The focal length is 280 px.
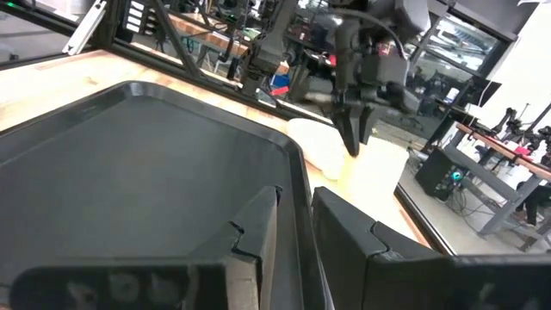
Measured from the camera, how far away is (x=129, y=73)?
62.0cm

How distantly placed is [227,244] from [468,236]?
3.41 meters

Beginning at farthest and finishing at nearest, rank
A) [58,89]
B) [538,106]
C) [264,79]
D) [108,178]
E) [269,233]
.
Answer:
1. [538,106]
2. [264,79]
3. [58,89]
4. [108,178]
5. [269,233]

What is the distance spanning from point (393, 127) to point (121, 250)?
15.805ft

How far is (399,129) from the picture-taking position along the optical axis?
4.49 m

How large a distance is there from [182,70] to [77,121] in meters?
0.39

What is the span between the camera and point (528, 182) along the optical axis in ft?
9.08

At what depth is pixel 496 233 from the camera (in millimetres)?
3071

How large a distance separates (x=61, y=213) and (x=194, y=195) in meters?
0.14

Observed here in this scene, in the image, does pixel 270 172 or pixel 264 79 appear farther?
pixel 264 79

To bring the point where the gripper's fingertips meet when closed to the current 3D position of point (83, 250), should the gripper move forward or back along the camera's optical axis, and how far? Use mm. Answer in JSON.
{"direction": "forward", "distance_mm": 124}

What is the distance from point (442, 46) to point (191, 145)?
494.2 cm

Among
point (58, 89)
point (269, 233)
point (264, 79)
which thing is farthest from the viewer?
point (264, 79)

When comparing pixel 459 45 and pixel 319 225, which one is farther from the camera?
pixel 459 45

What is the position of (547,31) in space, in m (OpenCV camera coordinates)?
(3.672, -1.670, 3.731)

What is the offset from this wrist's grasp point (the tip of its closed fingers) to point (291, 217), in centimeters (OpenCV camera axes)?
(1.4, 6.7, 28.2)

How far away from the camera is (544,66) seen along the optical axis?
12.068 ft

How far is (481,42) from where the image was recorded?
416.2 cm

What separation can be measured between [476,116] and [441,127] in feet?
1.62

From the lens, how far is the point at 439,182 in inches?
128.85

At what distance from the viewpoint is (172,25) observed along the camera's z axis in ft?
2.18

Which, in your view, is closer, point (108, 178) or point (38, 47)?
point (108, 178)

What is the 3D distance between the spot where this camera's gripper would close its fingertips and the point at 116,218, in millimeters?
237

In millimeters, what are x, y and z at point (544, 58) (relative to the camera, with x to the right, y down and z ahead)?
(3610, -1302, 3695)

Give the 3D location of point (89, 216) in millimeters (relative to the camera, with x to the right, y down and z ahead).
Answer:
(-175, 58, 264)

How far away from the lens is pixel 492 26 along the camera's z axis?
4.10 metres

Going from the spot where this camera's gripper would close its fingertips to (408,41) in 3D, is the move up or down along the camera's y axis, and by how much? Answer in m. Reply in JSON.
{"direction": "up", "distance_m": 0.174}
